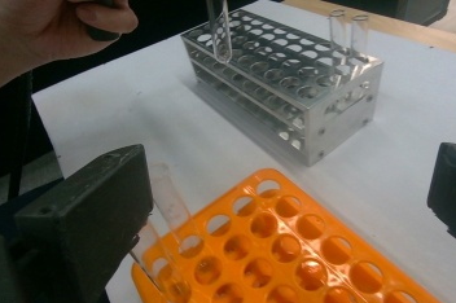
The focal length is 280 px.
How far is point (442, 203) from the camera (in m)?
0.081
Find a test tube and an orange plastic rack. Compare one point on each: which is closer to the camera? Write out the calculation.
Test tube: at (171, 205), depth ≈ 15.4 cm
Orange plastic rack: at (280, 259), depth ≈ 17.6 cm
Compare the depths: 15.4 < 17.6
Answer: test tube
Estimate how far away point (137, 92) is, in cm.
42.4
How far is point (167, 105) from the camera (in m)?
0.391
